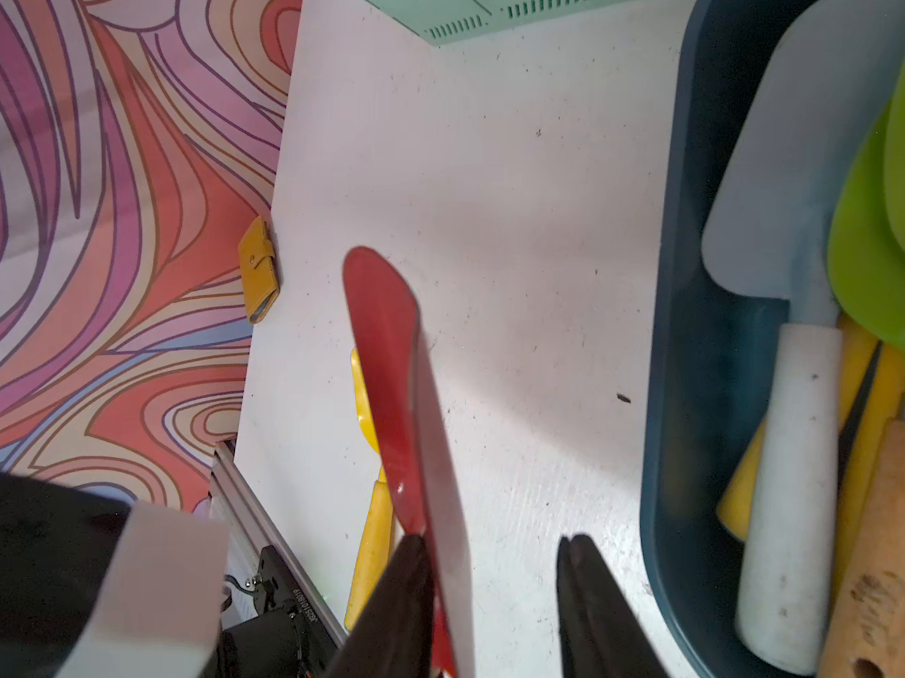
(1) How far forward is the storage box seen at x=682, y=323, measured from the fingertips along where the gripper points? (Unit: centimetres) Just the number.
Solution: 8.0
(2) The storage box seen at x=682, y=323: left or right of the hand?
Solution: right
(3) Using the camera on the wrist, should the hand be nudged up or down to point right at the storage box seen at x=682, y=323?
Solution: up
